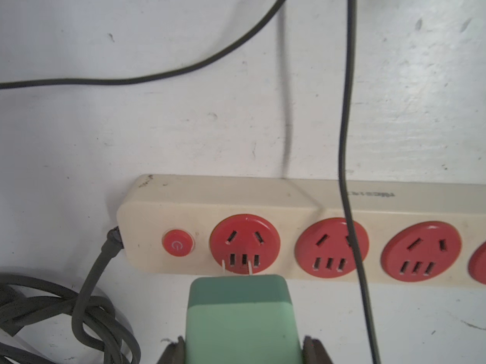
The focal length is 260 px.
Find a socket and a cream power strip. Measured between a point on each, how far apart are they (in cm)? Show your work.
Socket: at (245, 244), depth: about 13.3 cm
Cream power strip: at (349, 198), depth: about 13.1 cm
Offset across the image: about 5.7 cm
Depth offset = 13.3 - 13.1 = 0.2 cm
Straight-line distance = sqrt(offset across the image^2 + depth offset^2) = sqrt(5.7^2 + 0.2^2) = 5.7 cm
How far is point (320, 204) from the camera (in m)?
0.127
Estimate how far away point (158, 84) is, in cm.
12.7
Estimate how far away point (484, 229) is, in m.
0.124
